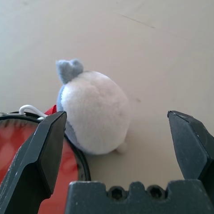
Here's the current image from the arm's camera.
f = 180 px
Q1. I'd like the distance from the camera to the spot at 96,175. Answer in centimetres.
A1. 18.4

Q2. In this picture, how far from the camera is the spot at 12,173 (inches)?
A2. 2.6

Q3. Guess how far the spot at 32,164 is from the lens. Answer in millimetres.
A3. 70

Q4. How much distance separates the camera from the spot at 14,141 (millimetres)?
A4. 199

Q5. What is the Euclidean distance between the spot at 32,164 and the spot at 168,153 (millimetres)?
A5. 169

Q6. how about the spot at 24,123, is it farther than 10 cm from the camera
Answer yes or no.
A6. yes

